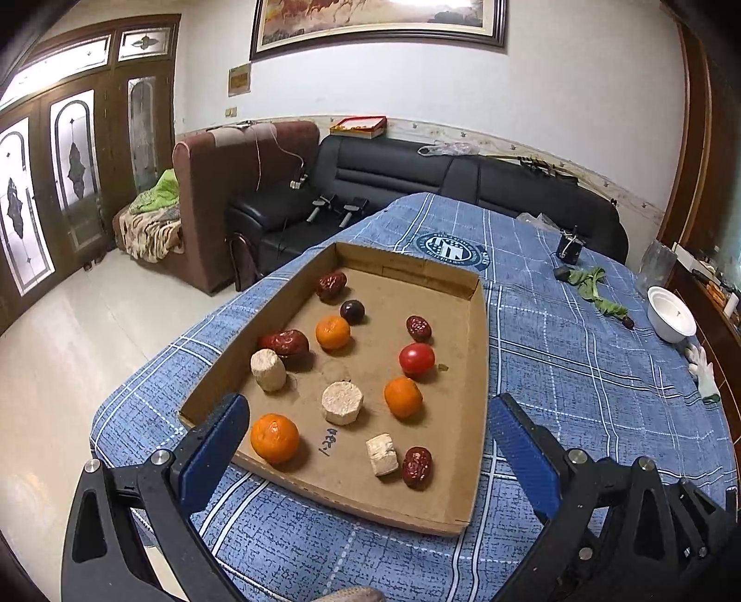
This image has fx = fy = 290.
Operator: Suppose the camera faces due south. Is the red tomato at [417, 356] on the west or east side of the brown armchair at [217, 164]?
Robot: west
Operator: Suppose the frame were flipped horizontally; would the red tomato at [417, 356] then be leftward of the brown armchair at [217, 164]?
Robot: yes
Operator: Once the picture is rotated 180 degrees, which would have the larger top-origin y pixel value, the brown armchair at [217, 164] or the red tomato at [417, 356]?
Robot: the brown armchair
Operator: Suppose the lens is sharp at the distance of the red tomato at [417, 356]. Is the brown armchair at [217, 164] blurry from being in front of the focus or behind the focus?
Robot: behind the focus
